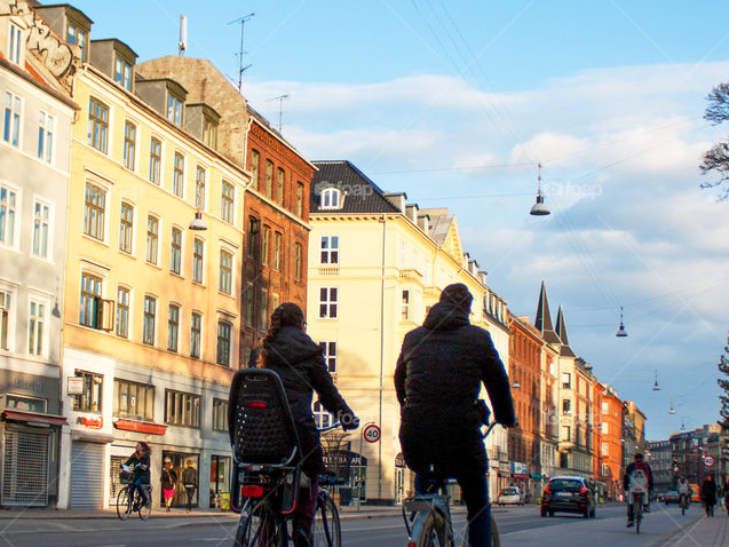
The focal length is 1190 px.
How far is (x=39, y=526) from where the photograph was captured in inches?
882

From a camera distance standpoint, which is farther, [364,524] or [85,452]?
[85,452]

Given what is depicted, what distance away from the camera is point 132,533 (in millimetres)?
20452

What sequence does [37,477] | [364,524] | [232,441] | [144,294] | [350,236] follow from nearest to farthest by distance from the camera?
[232,441], [364,524], [37,477], [144,294], [350,236]

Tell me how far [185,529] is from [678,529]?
1364cm

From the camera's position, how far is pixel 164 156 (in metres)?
44.1

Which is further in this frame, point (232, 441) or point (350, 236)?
point (350, 236)

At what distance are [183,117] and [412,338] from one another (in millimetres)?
41100

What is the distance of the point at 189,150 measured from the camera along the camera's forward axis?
46.1 m

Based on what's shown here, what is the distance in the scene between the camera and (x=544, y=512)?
141 ft

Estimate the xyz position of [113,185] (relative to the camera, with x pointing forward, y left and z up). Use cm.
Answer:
(4009, 848, 296)

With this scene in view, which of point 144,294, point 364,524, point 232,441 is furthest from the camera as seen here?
point 144,294

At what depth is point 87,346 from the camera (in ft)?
125

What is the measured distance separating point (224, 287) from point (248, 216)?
13.3ft

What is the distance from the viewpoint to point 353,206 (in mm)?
73908

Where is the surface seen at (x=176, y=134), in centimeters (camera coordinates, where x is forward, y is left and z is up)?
(4473, 708, 524)

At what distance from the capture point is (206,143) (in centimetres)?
4838

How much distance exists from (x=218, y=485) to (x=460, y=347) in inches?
1659

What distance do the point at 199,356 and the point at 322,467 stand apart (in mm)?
39780

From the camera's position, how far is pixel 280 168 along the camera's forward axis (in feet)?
187

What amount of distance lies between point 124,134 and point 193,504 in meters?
14.4

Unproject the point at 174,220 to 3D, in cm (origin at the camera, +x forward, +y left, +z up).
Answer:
(4493, 719, 201)

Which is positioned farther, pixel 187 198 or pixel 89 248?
pixel 187 198
